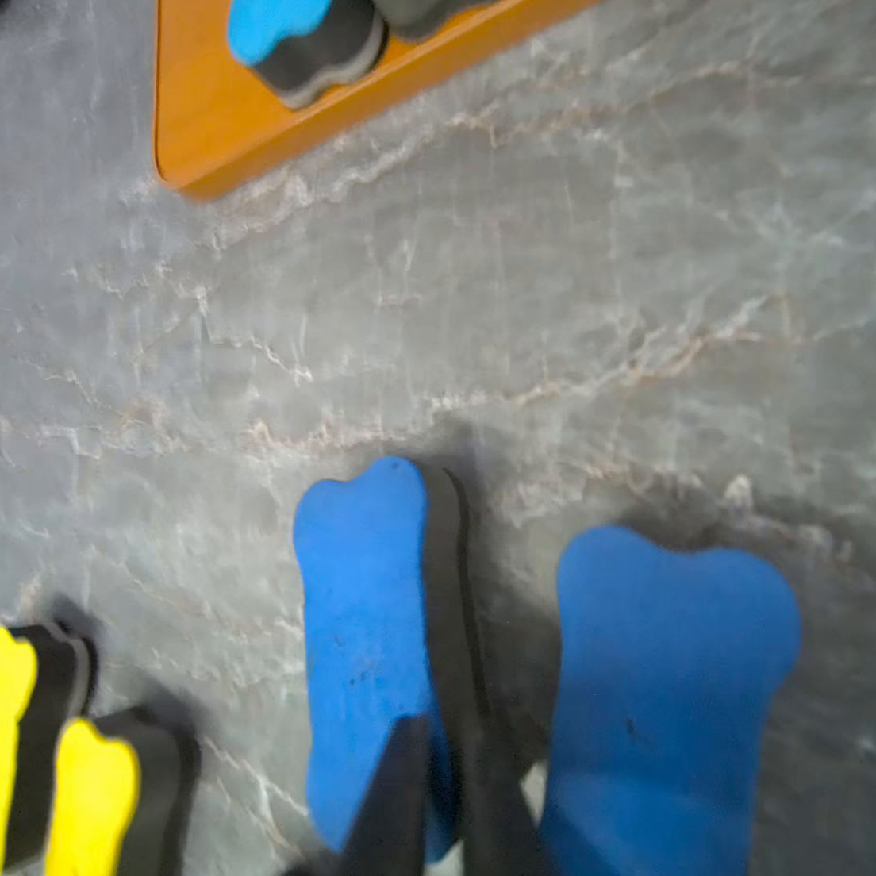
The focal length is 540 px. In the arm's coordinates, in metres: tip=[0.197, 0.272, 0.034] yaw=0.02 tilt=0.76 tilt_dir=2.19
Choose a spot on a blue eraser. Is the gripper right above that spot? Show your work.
Blue eraser: pixel (366, 628)
Where the gripper would land: (440, 752)
Gap right in the image ≈ -0.017 m
Gap up in the image ≈ 0.018 m
Image right, in the arm's axes = (cos(yaw), sin(yaw)) = (cos(0.02), sin(0.02)) = (1.000, 0.020)
Image up, in the arm's axes = (-sin(yaw), cos(yaw)) = (-0.020, 1.000)
Move = gap right × image right + gap up × image up = -0.017 × (1.000, 0.020) + 0.018 × (-0.020, 1.000) = (-0.017, 0.018) m
Goal = tip + move = (0.197, 0.272) + (-0.017, 0.018) = (0.180, 0.290) m
Distance to move = √((-0.017)² + 0.018²) = 0.025 m
Lined up (within 0.02 m)? 0.025 ≥ 0.02, so no
